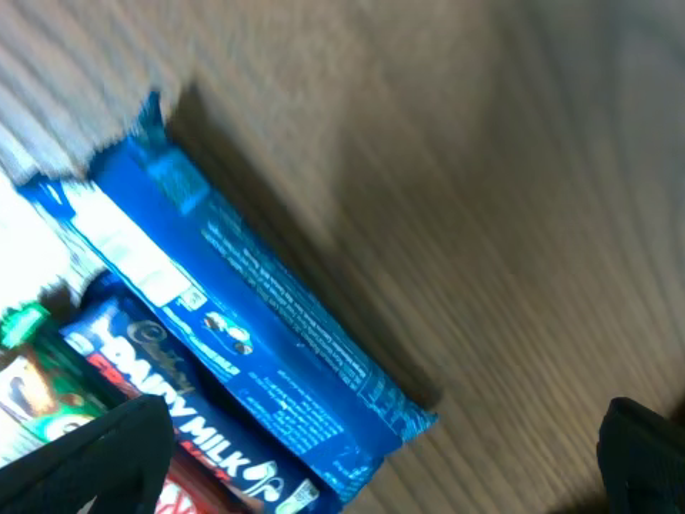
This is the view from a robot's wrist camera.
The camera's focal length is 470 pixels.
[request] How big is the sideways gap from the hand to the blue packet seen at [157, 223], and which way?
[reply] 2.7 inches to the left
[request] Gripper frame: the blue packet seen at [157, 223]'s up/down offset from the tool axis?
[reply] 0.8 inches up
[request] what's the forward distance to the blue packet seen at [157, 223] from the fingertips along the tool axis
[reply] about 2.4 inches
